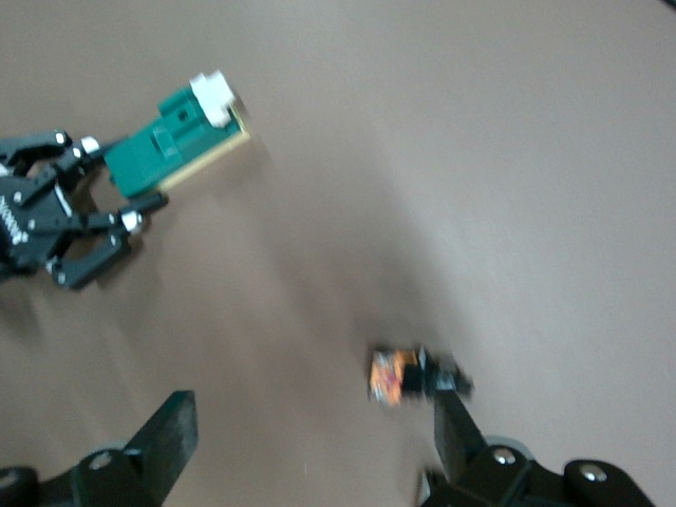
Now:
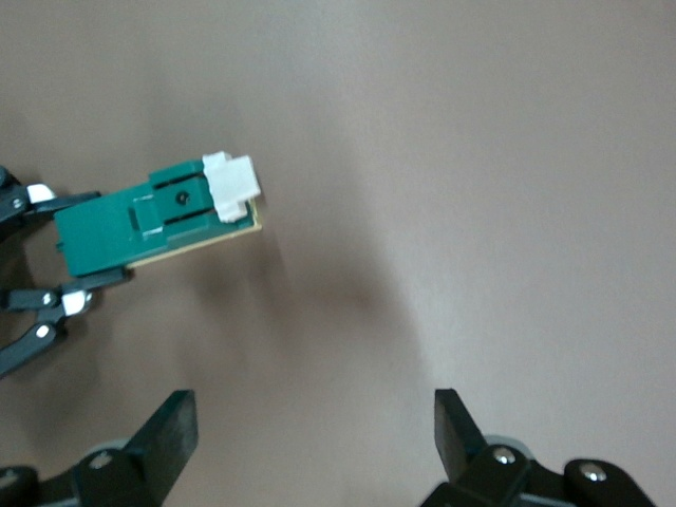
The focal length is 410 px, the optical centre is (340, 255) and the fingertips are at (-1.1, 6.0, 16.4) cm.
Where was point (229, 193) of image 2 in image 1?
[213, 102]
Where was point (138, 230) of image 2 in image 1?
[161, 152]
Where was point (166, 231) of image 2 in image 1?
[177, 143]
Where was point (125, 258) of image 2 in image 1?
[156, 174]
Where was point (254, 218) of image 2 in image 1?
[240, 125]
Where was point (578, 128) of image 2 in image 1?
out of view
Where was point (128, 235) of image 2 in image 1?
[154, 157]
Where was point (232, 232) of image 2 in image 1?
[227, 141]
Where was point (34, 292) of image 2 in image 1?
[102, 213]
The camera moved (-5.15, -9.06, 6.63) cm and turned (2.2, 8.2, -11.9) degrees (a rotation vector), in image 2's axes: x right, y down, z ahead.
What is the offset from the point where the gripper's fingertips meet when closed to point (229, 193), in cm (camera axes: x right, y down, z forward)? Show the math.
In image 1: (213, 102)
Lens distortion: small
With the camera's turn undone = (213, 102) rotated by (-2.2, -8.2, 11.9) degrees = (183, 83)
Shift in y = 83 - 193 = -110 px
Pixels from centre = 83 - 255 = -172 px
Depth = (focal length * move down - pixels from centre * move ahead) / shift = (410 * (-9.06) - (-172) * 6.63) / (-110) = (-3714.6 - (-1140.36)) / (-110) = -2574.24 / (-110) = 23.4 cm
Right of the camera = (x - centre x) * depth / focal length = (229 - 340) * 23.4 / 410 = -6.3 cm
Down from the camera = (y - centre y) * depth / focal length = (193 - 255) * 23.4 / 410 = -3.5 cm
From the fingertips = (right, down, depth) - fingertips = (-6.3, -3.5, 23.4) - (-1.1, 6.0, 16.4) = (-5.2, -9.5, 7.0) cm
Between the fingers? no
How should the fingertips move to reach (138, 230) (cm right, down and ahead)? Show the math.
In image 1: (161, 152)
Lens distortion: small
With the camera's turn undone = (161, 152) rotated by (-2.2, -8.2, 11.9) degrees = (115, 119)
Shift in y = 119 - 230 = -111 px
Pixels from centre = 119 - 255 = -136 px
Depth = (focal length * move down - pixels from centre * move ahead) / shift = (410 * (-9.06) - (-136) * 6.63) / (-111) = (-3714.6 - (-901.68)) / (-111) = -2812.92 / (-111) = 25.3 cm
Right of the camera = (x - centre x) * depth / focal length = (138 - 340) * 25.3 / 410 = -12.5 cm
Down from the camera = (y - centre y) * depth / focal length = (230 - 255) * 25.3 / 410 = -1.5 cm
From the fingertips = (right, down, depth) - fingertips = (-12.5, -1.5, 25.3) - (-1.1, 6.0, 16.4) = (-11.4, -7.5, 8.9) cm
Between the fingers? no
